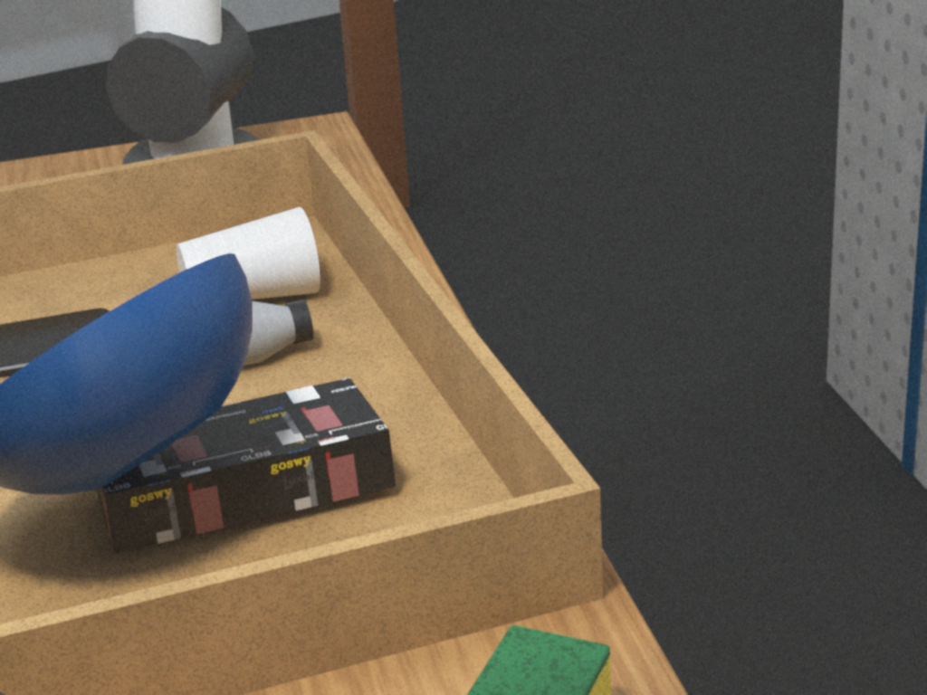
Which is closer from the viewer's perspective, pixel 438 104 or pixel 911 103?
pixel 911 103

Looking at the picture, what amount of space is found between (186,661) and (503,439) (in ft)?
0.85

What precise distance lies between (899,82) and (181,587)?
1660mm

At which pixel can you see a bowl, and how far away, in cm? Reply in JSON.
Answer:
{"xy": [127, 383], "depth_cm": 93.7}

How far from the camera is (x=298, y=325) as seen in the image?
4.127ft

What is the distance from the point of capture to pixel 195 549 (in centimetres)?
106.5

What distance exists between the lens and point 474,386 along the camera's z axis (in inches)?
44.38

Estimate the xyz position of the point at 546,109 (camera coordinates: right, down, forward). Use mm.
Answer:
(181, -519, 3846)

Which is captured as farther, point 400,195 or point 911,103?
point 400,195

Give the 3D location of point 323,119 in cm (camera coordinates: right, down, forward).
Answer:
(-13.5, -22.0, 170.1)

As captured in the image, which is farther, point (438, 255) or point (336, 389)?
point (438, 255)

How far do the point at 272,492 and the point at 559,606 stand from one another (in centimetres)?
19.5

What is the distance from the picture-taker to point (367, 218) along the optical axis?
4.297 ft

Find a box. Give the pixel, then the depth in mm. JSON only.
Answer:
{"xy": [253, 466], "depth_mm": 1061}

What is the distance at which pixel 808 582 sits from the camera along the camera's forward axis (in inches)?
90.15

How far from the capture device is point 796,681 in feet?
6.95

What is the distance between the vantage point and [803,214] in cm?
328.9

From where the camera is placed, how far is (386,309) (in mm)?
1316

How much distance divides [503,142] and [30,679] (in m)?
2.88
